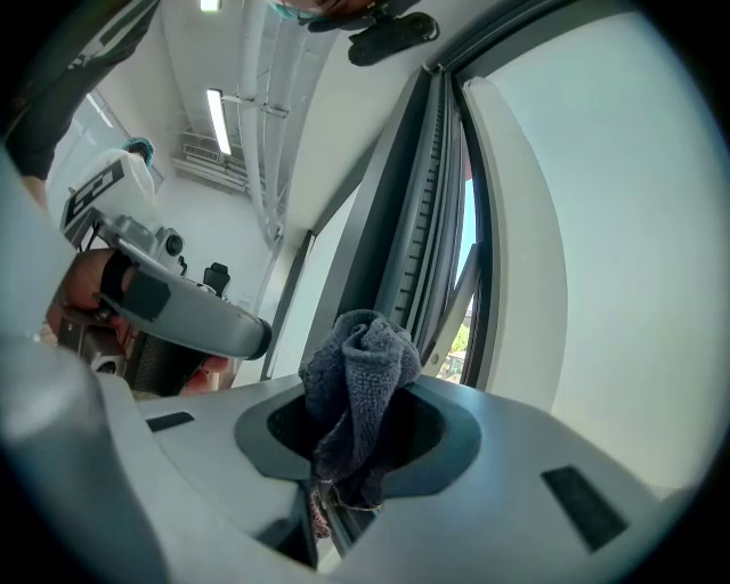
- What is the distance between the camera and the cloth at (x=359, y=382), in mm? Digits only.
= 62
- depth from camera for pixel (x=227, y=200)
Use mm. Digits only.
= 2919
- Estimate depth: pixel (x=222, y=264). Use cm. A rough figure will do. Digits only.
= 292
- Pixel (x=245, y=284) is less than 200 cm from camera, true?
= No
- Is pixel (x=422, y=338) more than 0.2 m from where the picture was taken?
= No
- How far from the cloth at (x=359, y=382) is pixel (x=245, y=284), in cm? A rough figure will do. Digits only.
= 387
